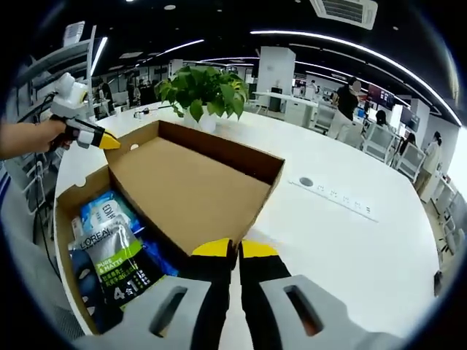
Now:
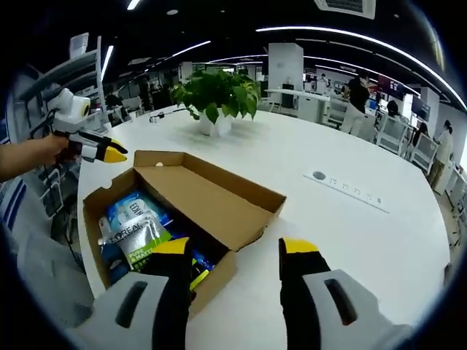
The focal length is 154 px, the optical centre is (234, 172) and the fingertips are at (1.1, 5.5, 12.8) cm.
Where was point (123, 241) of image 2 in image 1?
[92, 248]
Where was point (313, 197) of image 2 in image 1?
[299, 205]
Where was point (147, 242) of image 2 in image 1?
[116, 251]
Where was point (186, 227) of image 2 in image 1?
[157, 237]
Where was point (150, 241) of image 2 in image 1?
[120, 251]
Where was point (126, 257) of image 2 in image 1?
[94, 266]
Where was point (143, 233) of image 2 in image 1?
[112, 241]
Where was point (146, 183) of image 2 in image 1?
[118, 182]
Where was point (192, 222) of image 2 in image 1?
[162, 232]
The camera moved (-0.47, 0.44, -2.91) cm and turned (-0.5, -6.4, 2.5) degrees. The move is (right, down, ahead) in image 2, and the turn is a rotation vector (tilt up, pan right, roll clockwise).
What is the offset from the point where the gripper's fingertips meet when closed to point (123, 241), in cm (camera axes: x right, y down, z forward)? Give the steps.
In image 1: (92, 248)
Lens distortion: too large to triangulate
Depth ≈ 16.9 cm
Right of the camera ≈ -16.5 cm
Down from the camera ≈ 10.4 cm
Offset = (right, down, depth) - fingertips = (-16.5, 10.4, 16.9) - (1.1, 5.5, 12.8) = (-17.6, 4.9, 4.1) cm
If I closed now, would that point be between the fingertips? no
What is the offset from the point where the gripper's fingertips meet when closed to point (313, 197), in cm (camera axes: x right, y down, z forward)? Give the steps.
In image 1: (299, 205)
Lens distortion: small
Corrected for the turn = (299, 205) rotated by (0.5, 6.4, -2.5) degrees = (322, 202)
Shift in x = 322 - 313 = 9 px, too small to triangulate
Depth ≈ 32.7 cm
Right of the camera ≈ 18.7 cm
Down from the camera ≈ 6.1 cm
Offset = (right, down, depth) - fingertips = (18.7, 6.1, 32.7) - (1.1, 5.5, 12.8) = (17.6, 0.6, 19.9) cm
If I closed now, would that point be between the fingertips? no
